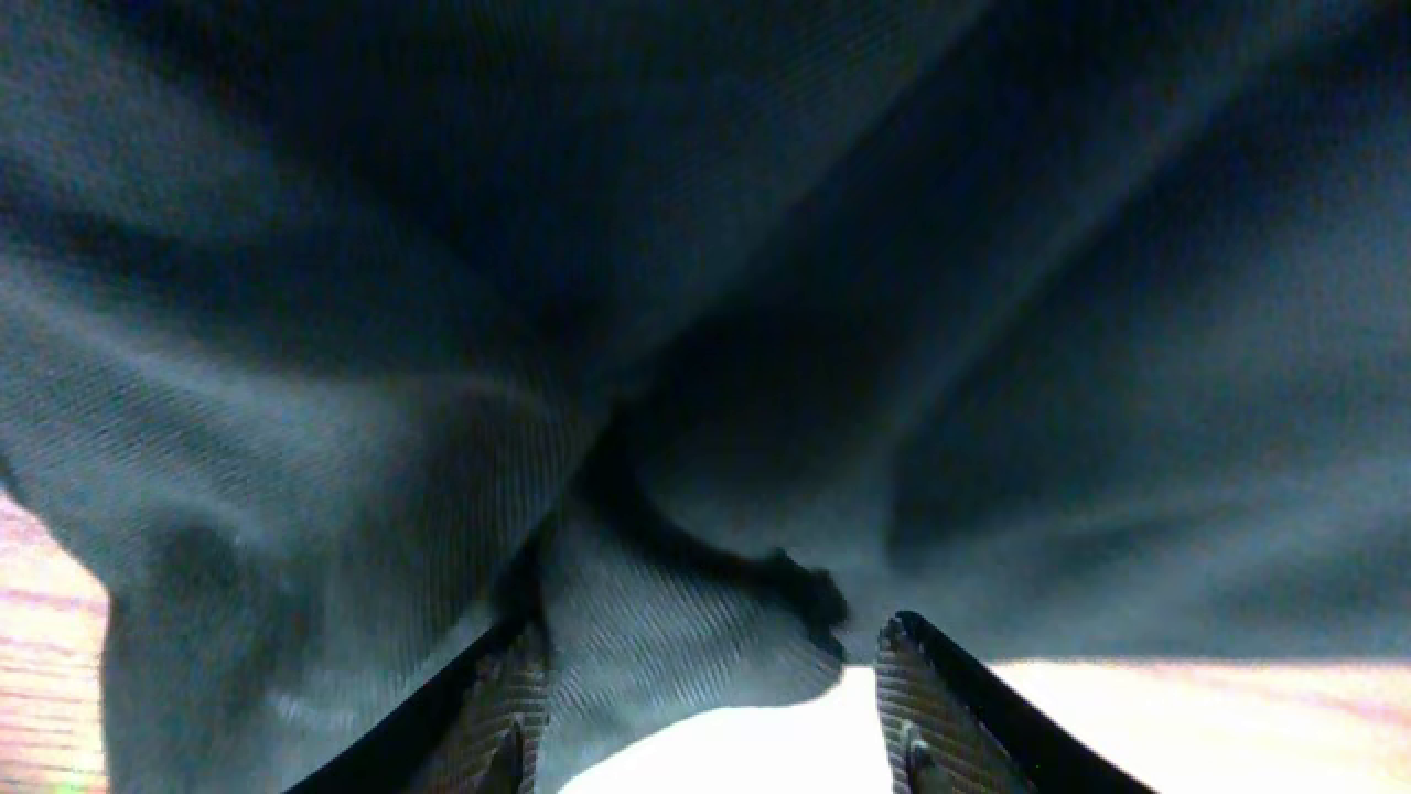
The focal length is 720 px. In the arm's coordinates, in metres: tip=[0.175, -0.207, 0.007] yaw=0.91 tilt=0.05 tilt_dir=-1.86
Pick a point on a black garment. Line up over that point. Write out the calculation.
Black garment: at (949, 263)
Going straight down, the gripper lands at: (706, 624)
Offset right in the image ≈ 0.028 m
Offset up in the image ≈ 0.049 m
Image right, in the arm's axes = (cos(yaw), sin(yaw)) = (cos(0.91), sin(0.91)) = (0.614, 0.790)
Image up, in the arm's axes = (-sin(yaw), cos(yaw)) = (-0.790, 0.614)
Move = offset right × image right + offset up × image up = 0.028 × (0.614, 0.790) + 0.049 × (-0.790, 0.614) = (-0.022, 0.052) m
Target = tip + move = (0.175, -0.207) + (-0.022, 0.052) = (0.153, -0.155) m
Length of the move = √((-0.022)² + 0.052²) = 0.056 m
Lined up already (within 0.02 m)? 0.056 ≥ 0.02, so no
